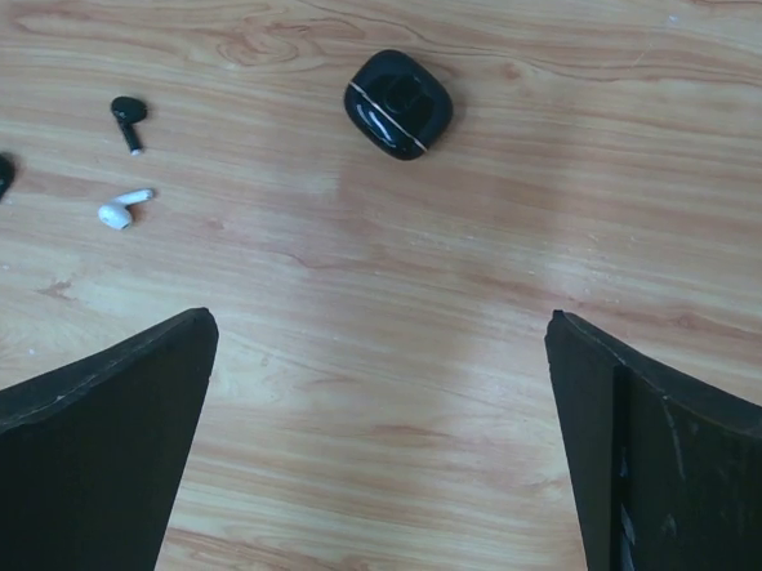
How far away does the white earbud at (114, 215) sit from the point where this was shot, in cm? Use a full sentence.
The white earbud at (114, 215) has a depth from the camera of 31.4 cm.
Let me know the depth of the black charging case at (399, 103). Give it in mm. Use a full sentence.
Looking through the camera, the black charging case at (399, 103) is about 275 mm away.
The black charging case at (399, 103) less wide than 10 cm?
yes
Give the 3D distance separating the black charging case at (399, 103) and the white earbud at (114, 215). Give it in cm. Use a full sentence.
The black charging case at (399, 103) and the white earbud at (114, 215) are 17.5 cm apart.
